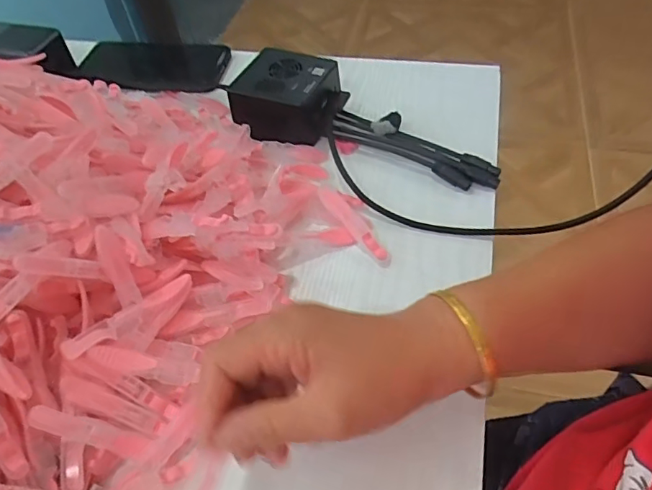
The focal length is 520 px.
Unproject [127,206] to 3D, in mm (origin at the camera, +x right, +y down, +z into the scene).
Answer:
(-127, -25, 332)

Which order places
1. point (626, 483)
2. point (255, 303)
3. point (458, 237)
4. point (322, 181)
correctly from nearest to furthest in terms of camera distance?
point (626, 483)
point (255, 303)
point (458, 237)
point (322, 181)

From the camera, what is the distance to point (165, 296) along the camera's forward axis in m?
0.31

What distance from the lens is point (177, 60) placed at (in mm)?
561

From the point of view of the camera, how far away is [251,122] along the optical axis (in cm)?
45.8

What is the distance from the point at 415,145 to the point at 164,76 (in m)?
0.28

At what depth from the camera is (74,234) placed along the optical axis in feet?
1.02

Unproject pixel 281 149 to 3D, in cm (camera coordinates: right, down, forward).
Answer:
(-3.8, -8.1, 44.2)

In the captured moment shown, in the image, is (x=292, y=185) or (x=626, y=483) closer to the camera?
(x=626, y=483)

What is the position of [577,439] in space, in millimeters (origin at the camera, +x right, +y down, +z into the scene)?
(163, 127, 337)

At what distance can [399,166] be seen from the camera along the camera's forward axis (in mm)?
434

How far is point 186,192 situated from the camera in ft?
1.22

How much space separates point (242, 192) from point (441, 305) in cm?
18.2

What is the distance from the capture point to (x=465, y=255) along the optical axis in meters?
0.37

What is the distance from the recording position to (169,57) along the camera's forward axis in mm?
564

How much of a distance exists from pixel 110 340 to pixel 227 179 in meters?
0.14

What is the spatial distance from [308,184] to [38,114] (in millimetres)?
206

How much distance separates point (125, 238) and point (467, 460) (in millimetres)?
232

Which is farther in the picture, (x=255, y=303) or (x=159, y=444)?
(x=255, y=303)

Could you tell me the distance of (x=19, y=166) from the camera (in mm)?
310

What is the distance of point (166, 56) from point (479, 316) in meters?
0.46

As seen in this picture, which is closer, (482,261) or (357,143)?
(482,261)

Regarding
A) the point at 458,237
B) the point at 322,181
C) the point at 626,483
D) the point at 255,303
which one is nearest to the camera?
the point at 626,483
